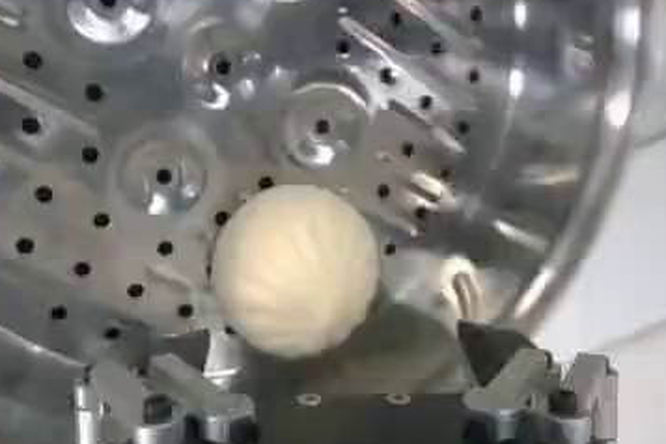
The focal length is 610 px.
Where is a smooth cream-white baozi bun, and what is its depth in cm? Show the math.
Pixel: (295, 263)
Edges: (295, 187), (295, 357)
Size in the image = 357 - 187 = 170 px
Actual size ~ 6.9 cm
Distance = focal length * actual size / size in the image = 610 * 6.9 / 170 = 24.8 cm
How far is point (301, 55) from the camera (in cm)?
25.6
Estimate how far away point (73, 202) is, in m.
0.246
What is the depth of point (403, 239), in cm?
28.9
